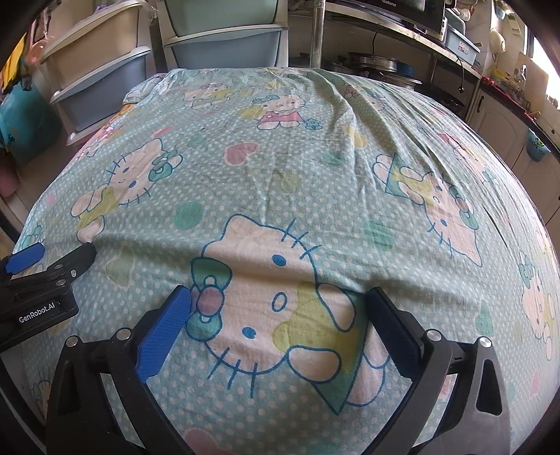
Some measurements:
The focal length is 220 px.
From the camera's viewpoint, the closer of the surface at 147,288 and the surface at 146,200 is the surface at 147,288.
From the camera's viewpoint, the closer of the surface at 238,168 and the surface at 215,282 is the surface at 215,282.
From the camera's viewpoint, the closer of the surface at 333,85 and the surface at 169,341 is the surface at 169,341.
